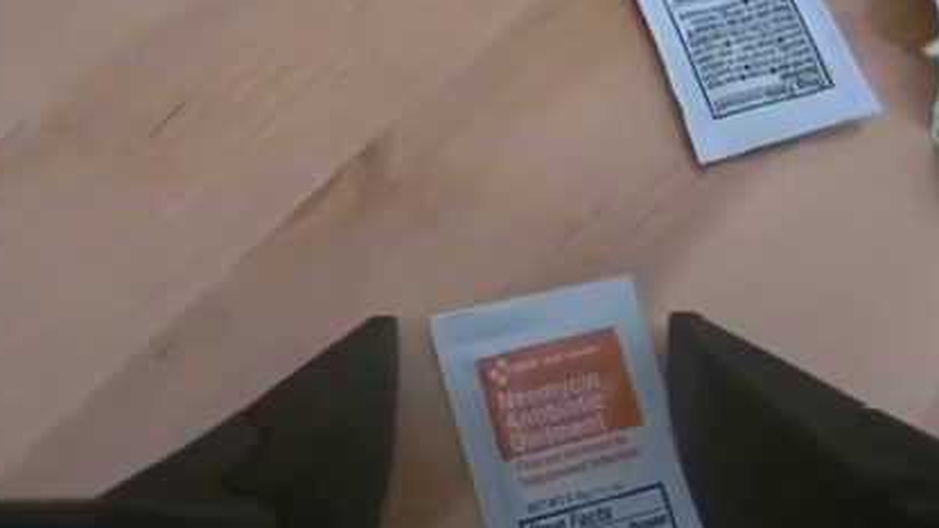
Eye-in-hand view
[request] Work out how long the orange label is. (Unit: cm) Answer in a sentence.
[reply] I'd guess 2.1 cm.
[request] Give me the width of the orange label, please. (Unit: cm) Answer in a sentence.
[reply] My estimate is 1.4 cm.
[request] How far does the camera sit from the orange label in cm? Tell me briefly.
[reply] 10.9 cm, roughly.
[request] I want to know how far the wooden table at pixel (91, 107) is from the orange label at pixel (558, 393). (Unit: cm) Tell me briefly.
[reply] Just about 9.0 cm.
